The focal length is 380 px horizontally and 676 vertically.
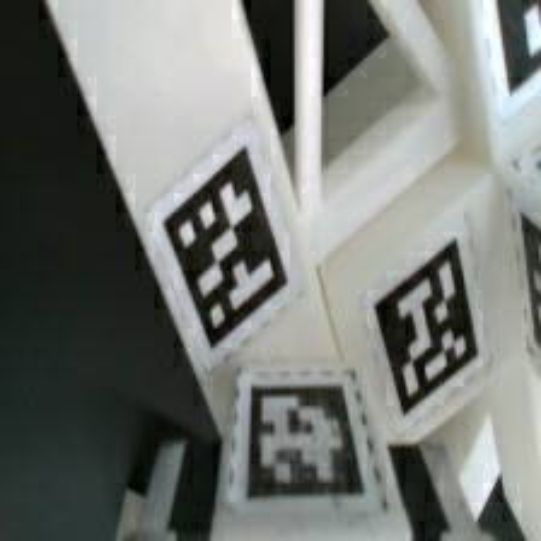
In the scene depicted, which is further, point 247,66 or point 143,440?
point 143,440

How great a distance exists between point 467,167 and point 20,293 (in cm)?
19.8

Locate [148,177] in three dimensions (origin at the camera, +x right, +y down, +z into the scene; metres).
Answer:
(-0.025, -0.010, 0.075)

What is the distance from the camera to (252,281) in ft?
0.269

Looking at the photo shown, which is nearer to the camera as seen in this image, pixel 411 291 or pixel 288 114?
pixel 411 291

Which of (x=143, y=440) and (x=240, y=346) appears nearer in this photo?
(x=240, y=346)

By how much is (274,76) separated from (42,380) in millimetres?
149

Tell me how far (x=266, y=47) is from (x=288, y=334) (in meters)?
0.106

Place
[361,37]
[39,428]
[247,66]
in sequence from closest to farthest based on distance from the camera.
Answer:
1. [247,66]
2. [361,37]
3. [39,428]

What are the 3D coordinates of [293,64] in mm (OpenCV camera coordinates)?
(8, -51, 170)

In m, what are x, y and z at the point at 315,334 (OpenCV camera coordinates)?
(0.009, 0.008, 0.082)

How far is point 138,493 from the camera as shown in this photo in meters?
0.224

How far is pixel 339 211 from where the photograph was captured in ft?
0.275

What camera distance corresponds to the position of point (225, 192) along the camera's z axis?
0.077 m

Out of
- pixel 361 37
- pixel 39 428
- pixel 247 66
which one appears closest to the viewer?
pixel 247 66

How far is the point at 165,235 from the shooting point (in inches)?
2.91

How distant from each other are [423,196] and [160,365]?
15.8cm

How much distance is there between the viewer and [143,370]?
0.671 ft

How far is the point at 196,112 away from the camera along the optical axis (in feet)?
0.241

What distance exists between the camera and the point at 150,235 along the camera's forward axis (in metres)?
0.073

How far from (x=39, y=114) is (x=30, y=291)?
0.168 feet

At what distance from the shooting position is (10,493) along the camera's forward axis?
0.705 feet

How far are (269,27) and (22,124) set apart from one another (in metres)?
0.112
